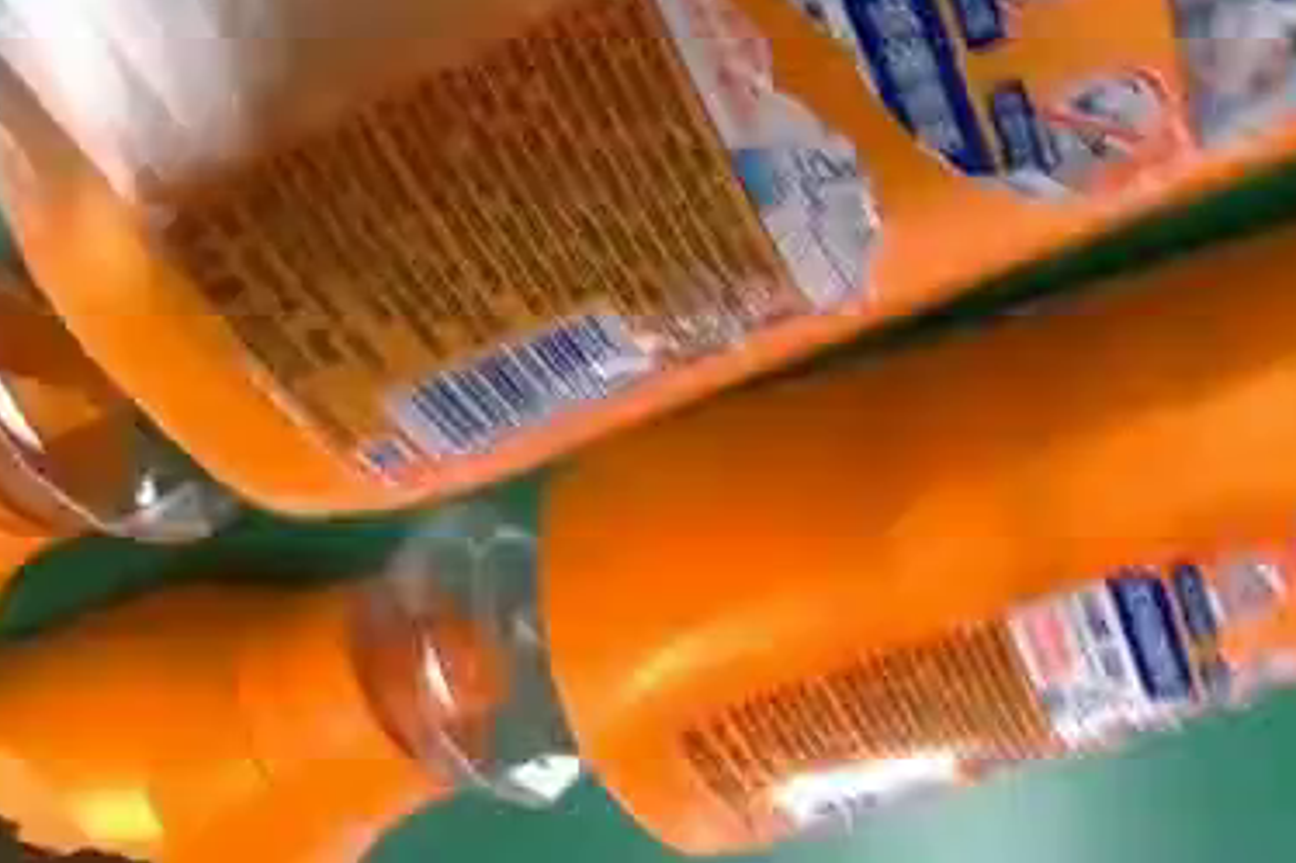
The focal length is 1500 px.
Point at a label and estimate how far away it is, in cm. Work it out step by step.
Location: (587, 206)
Opposite edges: (267, 377), (796, 102)
Size in the image = √((796 - 267)² + (377 - 102)²) = 596 px
True size ≈ 7.4 cm
Distance from the camera = focal length × true size / size in the image = 1500 × 7.4 / 596 = 18.6 cm
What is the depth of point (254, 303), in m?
0.181
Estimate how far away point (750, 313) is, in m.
0.191
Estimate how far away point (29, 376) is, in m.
0.220
